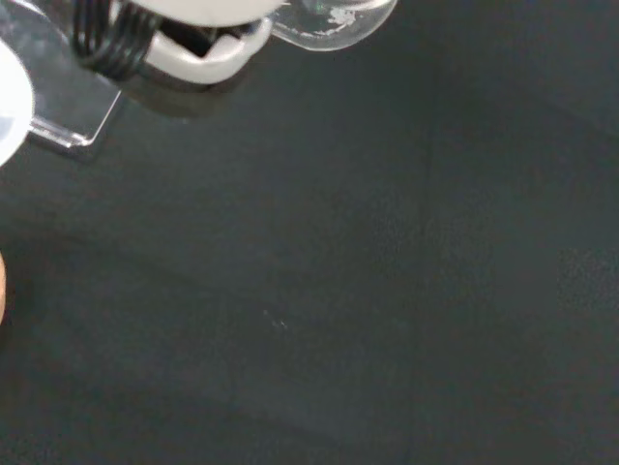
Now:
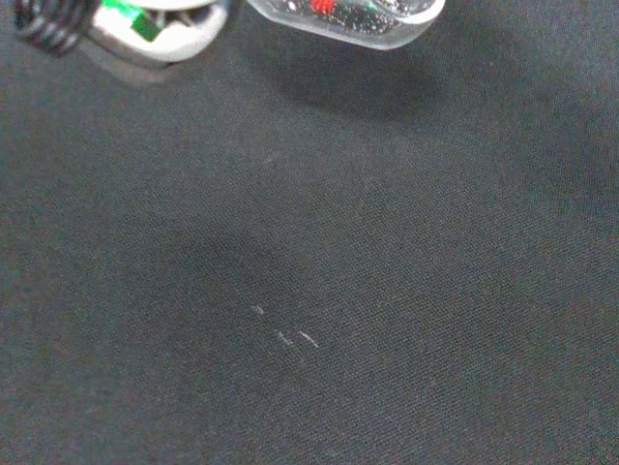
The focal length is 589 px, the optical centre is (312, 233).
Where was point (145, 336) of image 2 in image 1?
[225, 315]
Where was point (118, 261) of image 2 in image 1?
[213, 284]
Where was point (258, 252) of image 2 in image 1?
[267, 286]
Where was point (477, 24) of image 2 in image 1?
[349, 204]
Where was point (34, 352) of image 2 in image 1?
[183, 317]
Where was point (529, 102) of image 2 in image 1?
[369, 237]
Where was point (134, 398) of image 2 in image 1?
[222, 338]
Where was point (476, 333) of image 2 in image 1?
[350, 325]
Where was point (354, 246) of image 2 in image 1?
[304, 287]
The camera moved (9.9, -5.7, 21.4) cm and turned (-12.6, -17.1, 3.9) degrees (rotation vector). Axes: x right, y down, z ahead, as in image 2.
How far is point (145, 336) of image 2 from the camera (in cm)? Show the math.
In image 1: (225, 315)
Lens distortion: small
Corrected for the turn = (225, 315) rotated by (12.6, 17.1, -3.9) degrees = (404, 184)
Disparity in x = 404 − 145 = 259 px
Pixels from centre = 404 − 312 = 92 px
Depth = (focal length × move right − pixels from centre × move ahead) / disparity = (589 × 9.9 − 92 × 21.4) / 259 = (5831.1 − 1968.8) / 259 = 3862.3 / 259 = 14.9 cm
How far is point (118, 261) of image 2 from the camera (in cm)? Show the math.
In image 1: (213, 284)
Lens distortion: small
Corrected for the turn = (213, 284) rotated by (12.6, 17.1, -3.9) degrees = (390, 154)
Disparity in x = 390 − 118 = 272 px
Pixels from centre = 390 − 312 = 78 px
Depth = (focal length × move right − pixels from centre × move ahead) / disparity = (589 × 9.9 − 78 × 21.4) / 272 = (5831.1 − 1669.2) / 272 = 4161.9 / 272 = 15.3 cm
